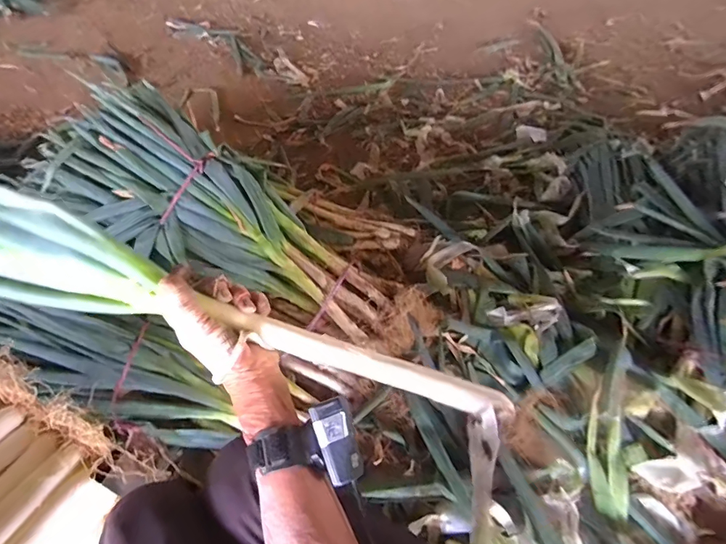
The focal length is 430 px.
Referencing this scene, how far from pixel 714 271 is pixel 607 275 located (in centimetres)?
18.8

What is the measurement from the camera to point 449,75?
1891mm

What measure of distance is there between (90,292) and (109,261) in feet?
0.154

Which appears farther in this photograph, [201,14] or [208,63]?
[201,14]

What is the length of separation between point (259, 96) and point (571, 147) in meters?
1.166

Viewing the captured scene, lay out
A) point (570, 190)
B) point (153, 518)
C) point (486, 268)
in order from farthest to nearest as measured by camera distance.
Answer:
point (570, 190)
point (486, 268)
point (153, 518)

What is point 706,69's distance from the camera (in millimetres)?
2008

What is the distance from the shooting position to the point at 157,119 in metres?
0.979

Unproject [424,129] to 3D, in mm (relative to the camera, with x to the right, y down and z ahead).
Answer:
(213, -508, 1569)

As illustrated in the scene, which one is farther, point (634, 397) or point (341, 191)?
point (341, 191)

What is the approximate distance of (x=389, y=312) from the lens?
35.28 inches

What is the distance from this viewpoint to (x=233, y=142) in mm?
1486

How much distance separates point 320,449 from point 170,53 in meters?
2.071

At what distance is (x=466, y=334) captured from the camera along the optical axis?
92.1cm

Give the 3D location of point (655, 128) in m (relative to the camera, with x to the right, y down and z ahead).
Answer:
(1.063, -0.529, 1.692)

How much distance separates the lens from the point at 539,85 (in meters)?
1.869

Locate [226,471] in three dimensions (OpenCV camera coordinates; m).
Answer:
(-0.127, 0.185, 0.393)

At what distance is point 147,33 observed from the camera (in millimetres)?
1980

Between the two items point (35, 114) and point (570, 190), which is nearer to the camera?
point (570, 190)

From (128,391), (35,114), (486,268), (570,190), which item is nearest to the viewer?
(128,391)

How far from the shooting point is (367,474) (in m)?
0.780

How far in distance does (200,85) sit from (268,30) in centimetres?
53.1

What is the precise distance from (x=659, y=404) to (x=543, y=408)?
0.190m
